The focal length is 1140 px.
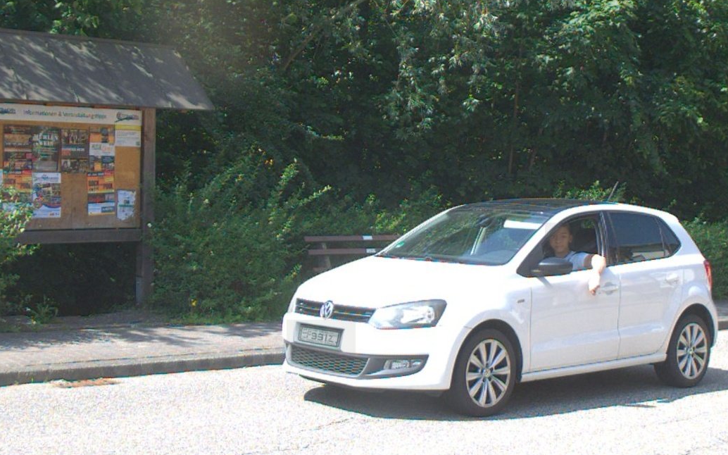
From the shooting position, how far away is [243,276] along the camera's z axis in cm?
1184

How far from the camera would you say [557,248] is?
8475mm

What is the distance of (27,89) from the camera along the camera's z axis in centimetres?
1048

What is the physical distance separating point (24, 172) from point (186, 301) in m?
2.01

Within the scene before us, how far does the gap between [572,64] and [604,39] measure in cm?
74

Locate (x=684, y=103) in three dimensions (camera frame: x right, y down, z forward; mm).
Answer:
(4910, -1811, 17290)

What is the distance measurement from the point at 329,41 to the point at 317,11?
0.49 m

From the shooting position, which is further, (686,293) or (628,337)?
(686,293)

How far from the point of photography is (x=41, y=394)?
794 centimetres

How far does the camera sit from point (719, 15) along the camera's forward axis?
694 inches

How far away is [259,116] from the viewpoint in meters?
14.9

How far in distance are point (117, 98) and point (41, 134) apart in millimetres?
862

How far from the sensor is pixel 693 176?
790 inches

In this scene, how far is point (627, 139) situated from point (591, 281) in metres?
9.60

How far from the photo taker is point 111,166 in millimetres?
11757

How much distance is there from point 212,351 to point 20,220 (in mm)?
1940

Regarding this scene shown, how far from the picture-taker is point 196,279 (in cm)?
1160

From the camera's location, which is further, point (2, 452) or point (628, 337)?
point (628, 337)

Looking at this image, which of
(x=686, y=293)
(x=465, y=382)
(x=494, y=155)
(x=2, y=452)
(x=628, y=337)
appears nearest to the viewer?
(x=2, y=452)

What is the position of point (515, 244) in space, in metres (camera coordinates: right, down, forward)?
(1.33, 0.14, 9.96)

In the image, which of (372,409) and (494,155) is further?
(494,155)

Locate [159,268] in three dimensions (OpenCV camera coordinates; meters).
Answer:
(-2.16, 0.42, 12.09)

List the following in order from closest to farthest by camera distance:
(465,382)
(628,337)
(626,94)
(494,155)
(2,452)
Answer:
(2,452), (465,382), (628,337), (626,94), (494,155)
